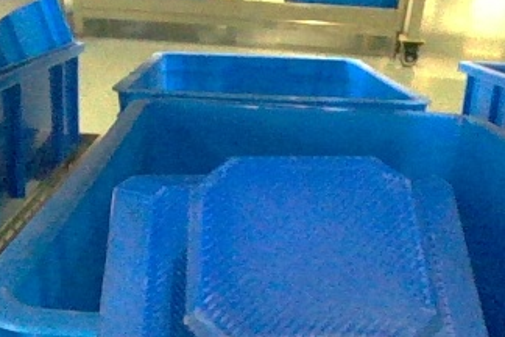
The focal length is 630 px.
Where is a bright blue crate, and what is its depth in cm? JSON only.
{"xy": [281, 80], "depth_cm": 100.7}
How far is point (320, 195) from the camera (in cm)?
6.9
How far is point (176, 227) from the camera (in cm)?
7.1
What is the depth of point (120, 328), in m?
0.066
